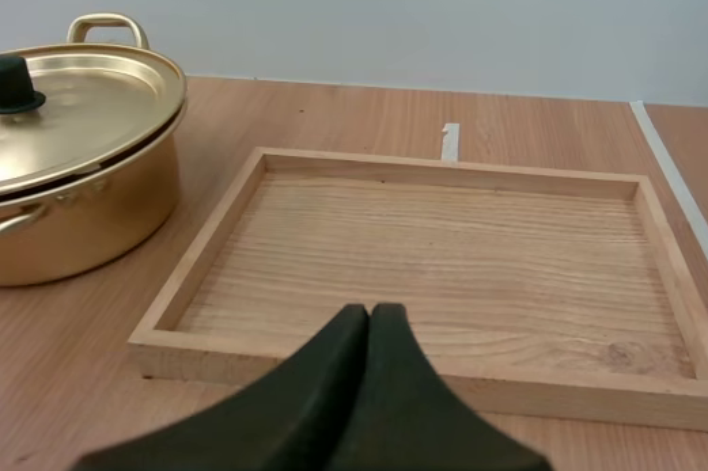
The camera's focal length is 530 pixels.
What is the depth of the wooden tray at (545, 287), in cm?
26.3
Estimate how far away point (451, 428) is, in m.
0.063
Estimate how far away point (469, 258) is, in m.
0.299
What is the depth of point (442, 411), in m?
0.068
